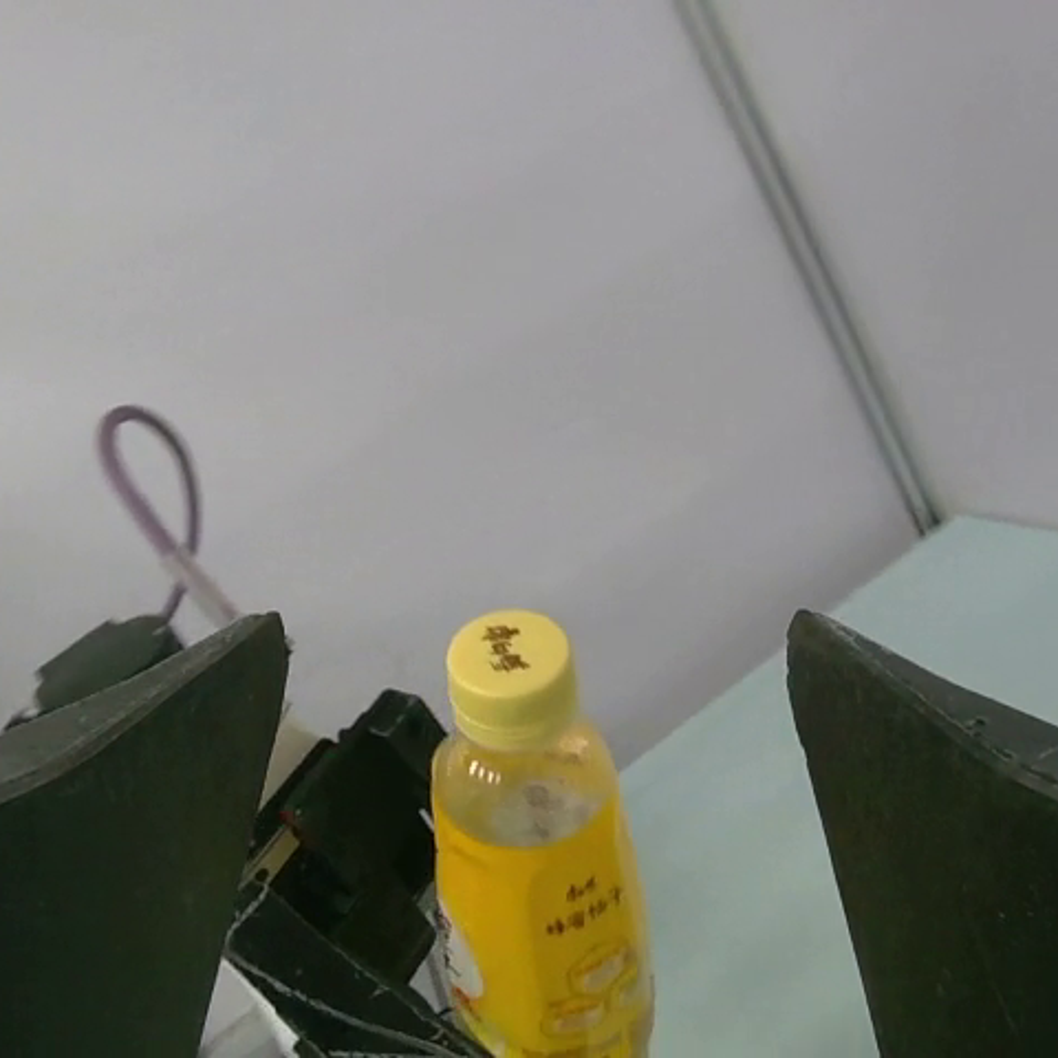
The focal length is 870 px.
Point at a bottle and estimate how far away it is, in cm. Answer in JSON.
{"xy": [543, 924], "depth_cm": 22.5}
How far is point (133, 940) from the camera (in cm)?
9.5
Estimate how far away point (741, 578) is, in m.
0.99
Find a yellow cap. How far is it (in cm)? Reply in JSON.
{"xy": [514, 693], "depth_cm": 20.0}
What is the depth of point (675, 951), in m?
0.67
